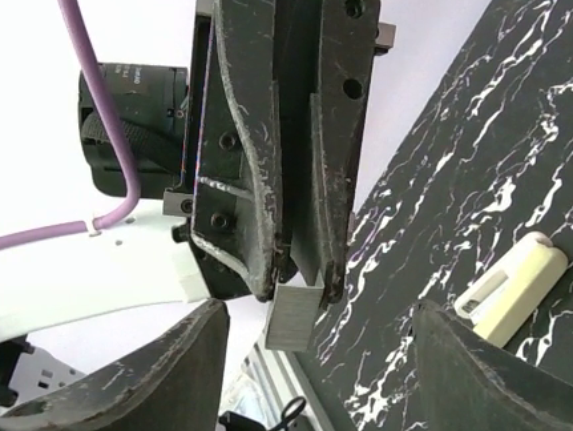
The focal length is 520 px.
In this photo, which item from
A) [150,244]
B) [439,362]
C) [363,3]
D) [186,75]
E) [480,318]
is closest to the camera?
[439,362]

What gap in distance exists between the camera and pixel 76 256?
0.326 m

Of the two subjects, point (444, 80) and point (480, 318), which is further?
point (444, 80)

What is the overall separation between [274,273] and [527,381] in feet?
0.224

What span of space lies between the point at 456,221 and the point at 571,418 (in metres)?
0.525

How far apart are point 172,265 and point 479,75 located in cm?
49.7

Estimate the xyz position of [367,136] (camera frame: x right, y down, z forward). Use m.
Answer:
(0.118, -0.114, 0.756)

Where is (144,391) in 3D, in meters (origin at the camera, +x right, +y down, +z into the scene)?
(-0.023, 0.028, 0.083)

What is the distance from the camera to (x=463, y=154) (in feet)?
1.986

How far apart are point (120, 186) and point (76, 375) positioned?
0.229 meters

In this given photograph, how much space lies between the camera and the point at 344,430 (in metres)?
0.566

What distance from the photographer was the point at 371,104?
0.744m

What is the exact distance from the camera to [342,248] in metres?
0.139

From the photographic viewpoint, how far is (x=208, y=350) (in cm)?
12.0

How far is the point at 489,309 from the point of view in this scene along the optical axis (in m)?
0.432

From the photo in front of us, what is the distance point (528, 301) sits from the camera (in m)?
0.420

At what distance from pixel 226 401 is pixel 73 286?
568 mm

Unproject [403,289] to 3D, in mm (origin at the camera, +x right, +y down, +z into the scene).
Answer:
(135, 85, 588)

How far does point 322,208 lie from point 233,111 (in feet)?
0.148

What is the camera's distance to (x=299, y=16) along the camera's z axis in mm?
199

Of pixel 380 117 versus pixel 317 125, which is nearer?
pixel 317 125

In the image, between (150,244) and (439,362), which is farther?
(150,244)

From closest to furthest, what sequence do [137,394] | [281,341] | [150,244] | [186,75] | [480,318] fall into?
[137,394], [281,341], [186,75], [150,244], [480,318]
